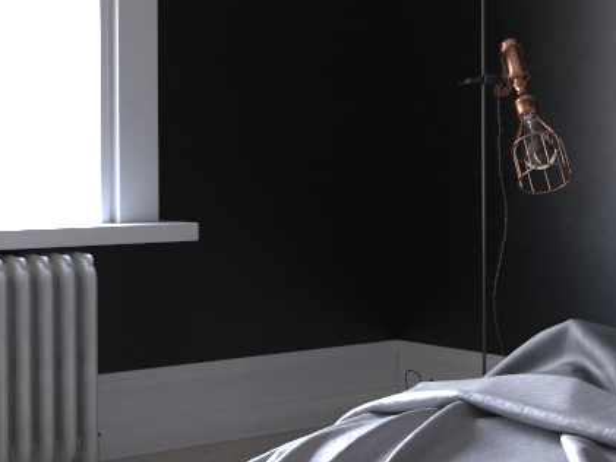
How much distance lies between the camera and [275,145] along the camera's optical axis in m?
5.47

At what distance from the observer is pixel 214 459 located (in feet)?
16.3

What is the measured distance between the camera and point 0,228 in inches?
174

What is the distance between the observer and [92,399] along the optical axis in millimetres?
4490

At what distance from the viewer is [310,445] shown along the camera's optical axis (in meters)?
2.41

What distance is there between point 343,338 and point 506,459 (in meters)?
3.58

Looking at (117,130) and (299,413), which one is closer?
(117,130)

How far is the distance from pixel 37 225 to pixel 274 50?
1.39 metres

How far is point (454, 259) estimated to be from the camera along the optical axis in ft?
18.6

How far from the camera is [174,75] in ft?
16.8

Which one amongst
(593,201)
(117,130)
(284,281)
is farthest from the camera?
(284,281)

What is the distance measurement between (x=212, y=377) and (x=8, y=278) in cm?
120

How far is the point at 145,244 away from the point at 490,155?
1512 millimetres

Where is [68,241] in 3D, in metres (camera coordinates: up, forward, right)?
(-0.04, 4.50, -0.84)

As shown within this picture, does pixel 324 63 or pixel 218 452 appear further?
pixel 324 63

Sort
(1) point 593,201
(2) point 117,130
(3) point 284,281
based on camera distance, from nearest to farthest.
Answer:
(2) point 117,130 → (1) point 593,201 → (3) point 284,281

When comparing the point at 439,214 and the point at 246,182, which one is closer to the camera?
the point at 246,182

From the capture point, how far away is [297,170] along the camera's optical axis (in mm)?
5553

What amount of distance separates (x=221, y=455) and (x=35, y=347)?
979mm

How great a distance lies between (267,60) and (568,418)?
11.3ft

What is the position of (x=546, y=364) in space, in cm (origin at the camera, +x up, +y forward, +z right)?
(-27, 271, 48)

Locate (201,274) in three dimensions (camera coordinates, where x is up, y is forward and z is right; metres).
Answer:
(-0.17, 5.25, -0.43)

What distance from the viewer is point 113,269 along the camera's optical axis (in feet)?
16.3
